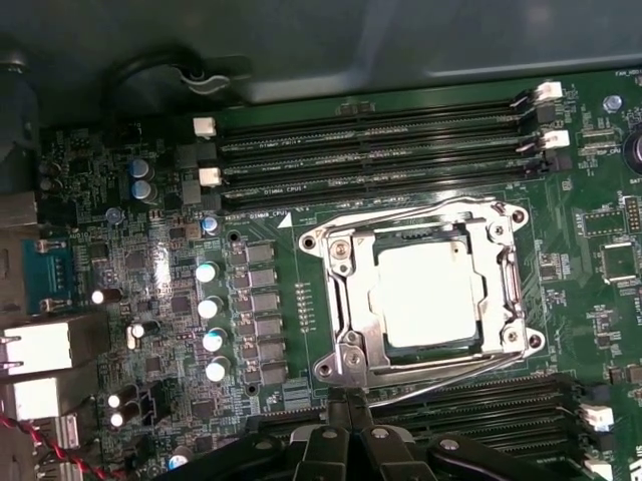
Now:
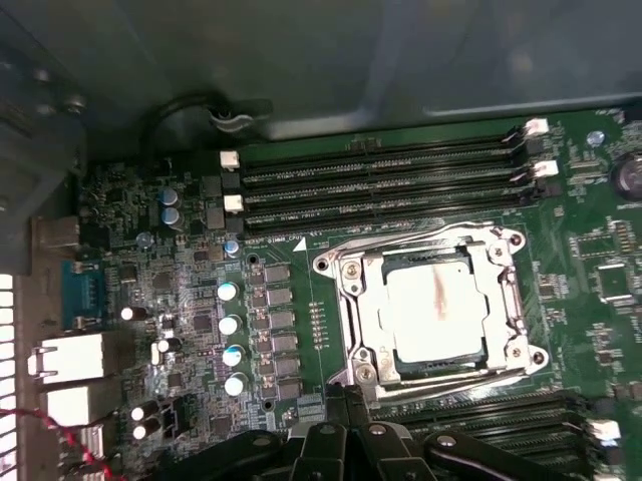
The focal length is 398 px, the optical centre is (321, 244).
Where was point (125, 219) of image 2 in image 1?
[93, 193]
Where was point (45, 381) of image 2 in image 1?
[10, 372]
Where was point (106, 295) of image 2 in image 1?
[76, 275]
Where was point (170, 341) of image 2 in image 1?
[146, 325]
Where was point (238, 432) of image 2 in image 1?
[222, 418]
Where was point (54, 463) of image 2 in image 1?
[28, 452]
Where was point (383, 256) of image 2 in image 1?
[375, 234]
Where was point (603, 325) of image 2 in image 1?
[604, 307]
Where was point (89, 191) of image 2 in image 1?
[51, 161]
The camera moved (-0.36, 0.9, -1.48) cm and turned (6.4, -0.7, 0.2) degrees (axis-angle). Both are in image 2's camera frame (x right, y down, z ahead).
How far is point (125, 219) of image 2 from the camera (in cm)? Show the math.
Match in image 1: (93, 193)
Lens distortion: small
Corrected for the turn = (93, 193) rotated by (-6.4, 0.7, -0.2) degrees = (101, 239)
Parallax in x = 101 − 125 = -24 px
Pixels from centre = 101 − 321 = -220 px
Depth = (focal length × move right − pixels from centre × move ahead) ÷ parallax = (398 × (-0.36) − (-220) × (-1.48)) ÷ (-24) = (-143.28 − 325.6) ÷ (-24) = -468.88 ÷ (-24) = 19.5 cm
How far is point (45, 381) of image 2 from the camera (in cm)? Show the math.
Match in image 1: (10, 372)
Lens distortion: small
Corrected for the turn = (10, 372) rotated by (-6.4, 0.7, -0.2) degrees = (5, 423)
Parallax in y = 423 − 381 = 42 px
Pixels from centre = 423 − 244 = 179 px
Depth = (focal length × move down − pixels from centre × move ahead) ÷ parallax = (398 × 0.9 − 179 × (-1.48)) ÷ 42 = (358.2 − (-264.92)) ÷ 42 = 623.12 ÷ 42 = 14.8 cm
